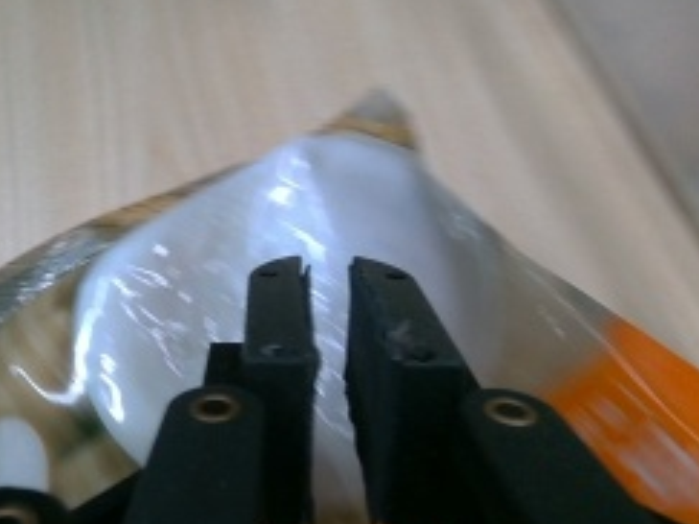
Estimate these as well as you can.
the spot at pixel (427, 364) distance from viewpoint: 7 cm
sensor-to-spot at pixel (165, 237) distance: 12 cm
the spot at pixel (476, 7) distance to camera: 21 cm
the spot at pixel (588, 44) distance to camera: 21 cm
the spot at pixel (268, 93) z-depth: 19 cm
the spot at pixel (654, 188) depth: 19 cm
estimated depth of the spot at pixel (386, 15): 21 cm
